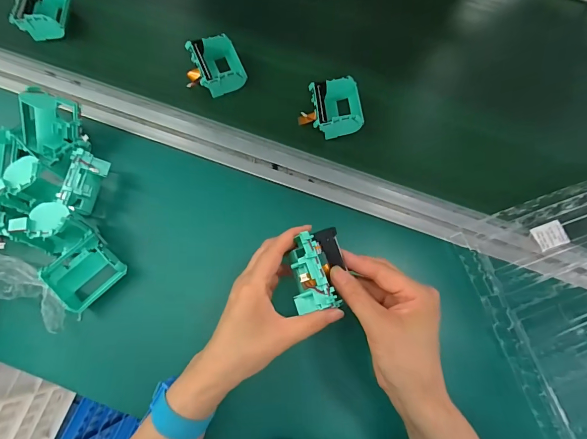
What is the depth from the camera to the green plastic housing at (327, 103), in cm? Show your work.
Opposite edges: (298, 118), (364, 118)
Physical size across the line of sight: about 8.6 cm
Size in pixels = 364 - 298 = 66 px
Focal length: about 340 px
Depth = focal length * physical size / size in pixels = 340 * 8.6 / 66 = 44.3 cm
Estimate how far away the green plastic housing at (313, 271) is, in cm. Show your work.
Opposite edges: (308, 231), (316, 311)
Physical size across the line of sight: about 7.2 cm
Size in pixels = sqrt((316 - 308)^2 + (311 - 231)^2) = 80 px
Depth = focal length * physical size / size in pixels = 340 * 7.2 / 80 = 30.6 cm
